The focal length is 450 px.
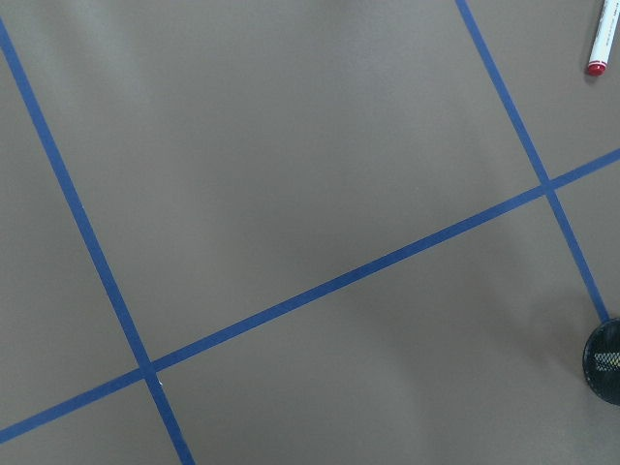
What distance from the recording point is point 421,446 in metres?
0.405

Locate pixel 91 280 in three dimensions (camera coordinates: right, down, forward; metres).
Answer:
(-0.187, 0.039, 0.385)

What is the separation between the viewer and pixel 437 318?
41.2 centimetres

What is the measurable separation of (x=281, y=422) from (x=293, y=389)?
0.030 meters

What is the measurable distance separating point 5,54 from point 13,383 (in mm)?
281

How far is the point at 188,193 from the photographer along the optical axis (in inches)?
15.60

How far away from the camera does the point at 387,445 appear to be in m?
0.402

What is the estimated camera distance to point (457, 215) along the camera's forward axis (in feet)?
1.374

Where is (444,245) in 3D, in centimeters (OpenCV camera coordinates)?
(12.4, 1.0, 41.6)

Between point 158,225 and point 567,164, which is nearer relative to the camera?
point 158,225

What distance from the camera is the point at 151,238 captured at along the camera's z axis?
391mm

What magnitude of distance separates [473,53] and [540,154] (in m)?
0.115

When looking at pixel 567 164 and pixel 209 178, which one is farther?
pixel 567 164

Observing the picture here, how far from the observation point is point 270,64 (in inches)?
16.09

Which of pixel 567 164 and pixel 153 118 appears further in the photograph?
pixel 567 164

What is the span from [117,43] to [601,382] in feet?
1.746

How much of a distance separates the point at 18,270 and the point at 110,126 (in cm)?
14.5

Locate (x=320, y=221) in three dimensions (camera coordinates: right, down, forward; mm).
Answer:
(9, -12, 406)

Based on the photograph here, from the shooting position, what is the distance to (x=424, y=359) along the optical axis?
1.342 feet

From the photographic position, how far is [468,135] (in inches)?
16.68

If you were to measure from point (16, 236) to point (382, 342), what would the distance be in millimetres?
329
